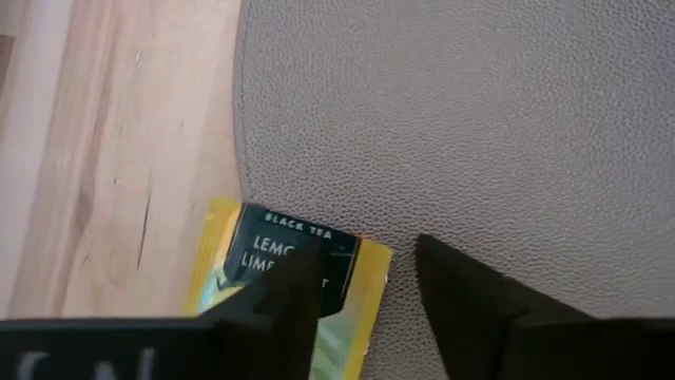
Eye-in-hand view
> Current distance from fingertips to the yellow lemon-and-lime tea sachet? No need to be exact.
Approximately 39 mm
